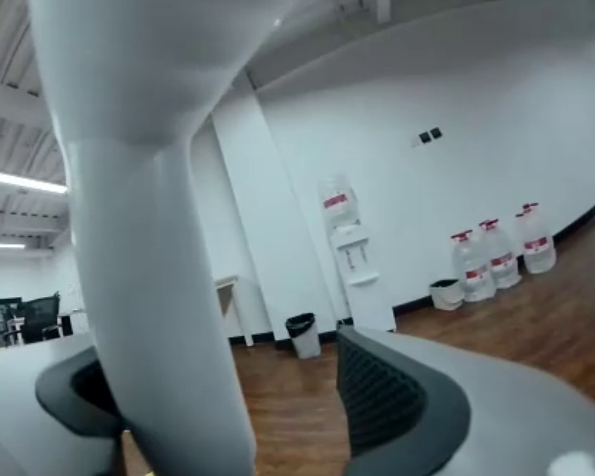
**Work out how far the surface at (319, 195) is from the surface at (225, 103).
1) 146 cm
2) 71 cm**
1

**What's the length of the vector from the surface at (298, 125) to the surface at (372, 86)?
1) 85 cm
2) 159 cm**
1

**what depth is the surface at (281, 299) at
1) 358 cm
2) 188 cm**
2

